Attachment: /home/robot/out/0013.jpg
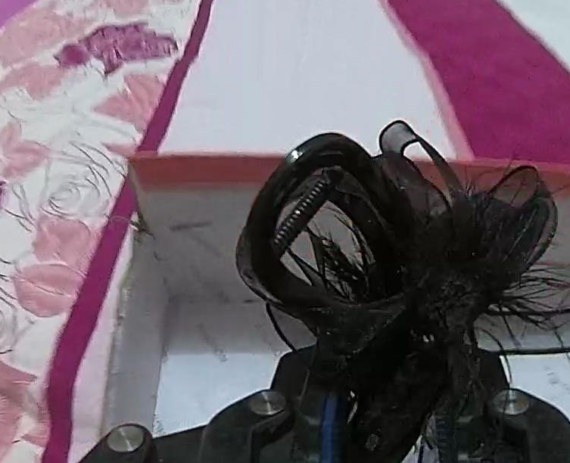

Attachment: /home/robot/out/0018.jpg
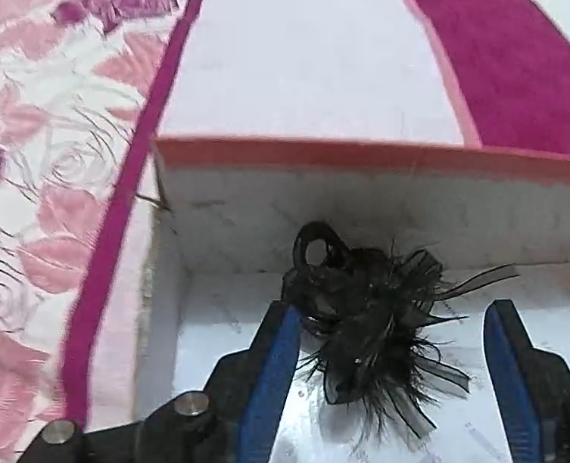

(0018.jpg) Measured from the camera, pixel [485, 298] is 21.6 centimeters away.
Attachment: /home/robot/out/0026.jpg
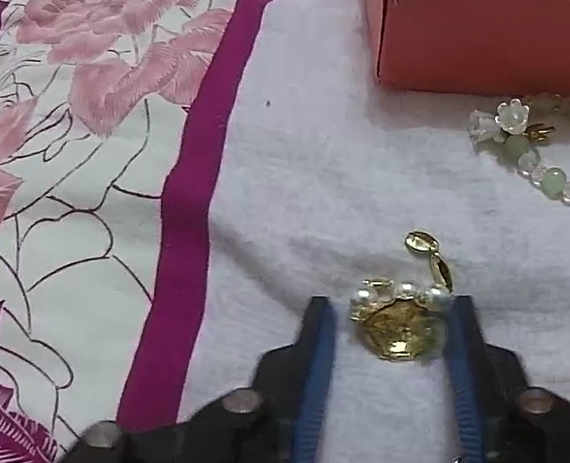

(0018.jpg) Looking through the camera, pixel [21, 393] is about 17.8 centimeters away.
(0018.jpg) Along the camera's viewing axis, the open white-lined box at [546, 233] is 20.3 centimeters out.
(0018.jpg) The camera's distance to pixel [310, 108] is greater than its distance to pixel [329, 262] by 9.5 centimeters.
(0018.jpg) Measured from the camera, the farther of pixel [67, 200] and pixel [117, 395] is pixel [67, 200].
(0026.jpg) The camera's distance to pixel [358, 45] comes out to 15.8 centimeters.
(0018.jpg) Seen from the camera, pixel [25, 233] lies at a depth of 21.3 centimeters.
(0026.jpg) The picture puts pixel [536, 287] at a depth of 10.7 centimeters.
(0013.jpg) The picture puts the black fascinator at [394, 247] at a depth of 9.4 centimeters.
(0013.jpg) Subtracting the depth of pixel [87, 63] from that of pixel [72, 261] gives -13.8 centimeters.
